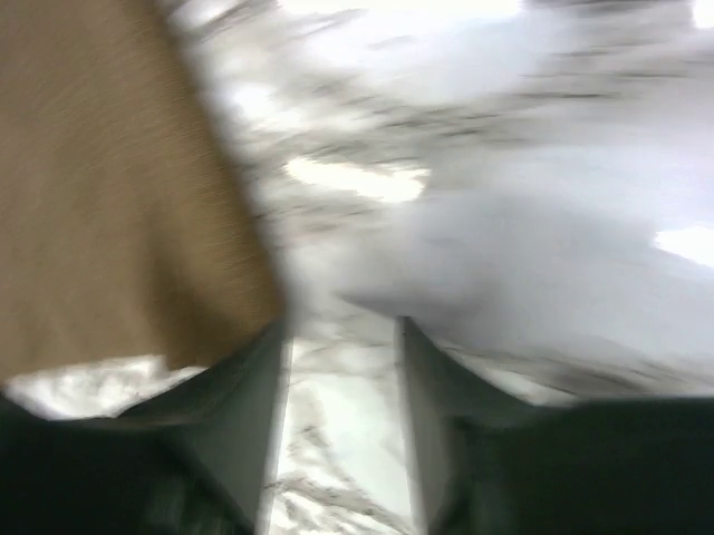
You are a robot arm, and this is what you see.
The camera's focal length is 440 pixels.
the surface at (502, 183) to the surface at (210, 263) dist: 11.6 cm
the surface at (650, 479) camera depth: 3.1 cm
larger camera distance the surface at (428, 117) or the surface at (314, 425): the surface at (314, 425)
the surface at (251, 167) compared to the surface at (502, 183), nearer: the surface at (502, 183)
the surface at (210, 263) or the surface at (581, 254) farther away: the surface at (210, 263)
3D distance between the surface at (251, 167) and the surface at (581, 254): 11.2 cm
